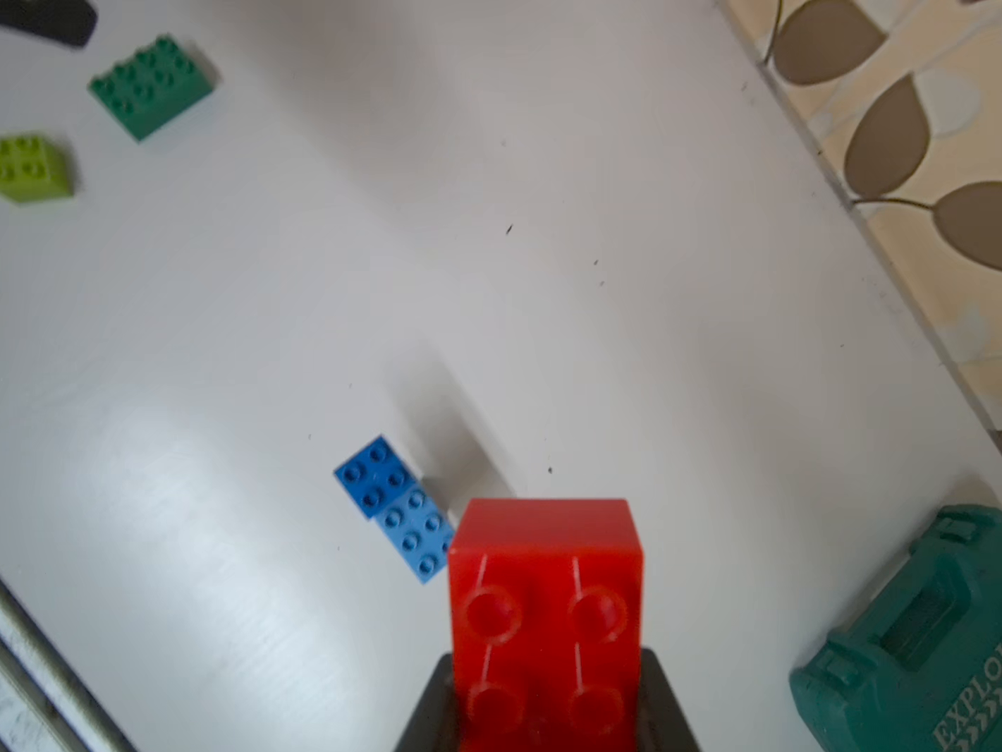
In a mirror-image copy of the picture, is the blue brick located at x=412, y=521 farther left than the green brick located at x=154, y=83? yes
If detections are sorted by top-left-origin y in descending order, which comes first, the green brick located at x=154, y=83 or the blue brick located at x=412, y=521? the blue brick
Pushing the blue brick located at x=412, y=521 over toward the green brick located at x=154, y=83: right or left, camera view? left
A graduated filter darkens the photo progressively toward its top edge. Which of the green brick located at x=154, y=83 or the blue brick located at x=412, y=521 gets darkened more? the green brick
